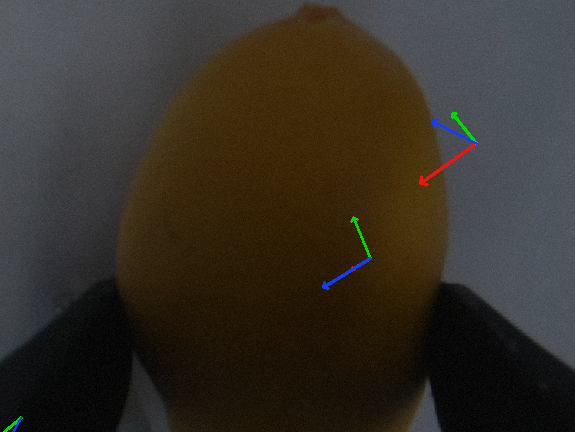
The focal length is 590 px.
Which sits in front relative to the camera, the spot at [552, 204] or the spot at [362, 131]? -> The spot at [362, 131] is nearer.
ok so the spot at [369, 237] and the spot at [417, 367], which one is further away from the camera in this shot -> The spot at [417, 367] is the farther one.
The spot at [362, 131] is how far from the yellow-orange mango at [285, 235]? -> Roughly 2.1 centimetres in a straight line.
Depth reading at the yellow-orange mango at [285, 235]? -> I'd estimate 9.1 centimetres.
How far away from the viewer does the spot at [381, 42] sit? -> The depth is 15.1 centimetres.
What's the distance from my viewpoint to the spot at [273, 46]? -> Roughly 9.9 centimetres.
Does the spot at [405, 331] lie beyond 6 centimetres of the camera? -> yes
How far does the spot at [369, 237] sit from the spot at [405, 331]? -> Around 2.1 centimetres.
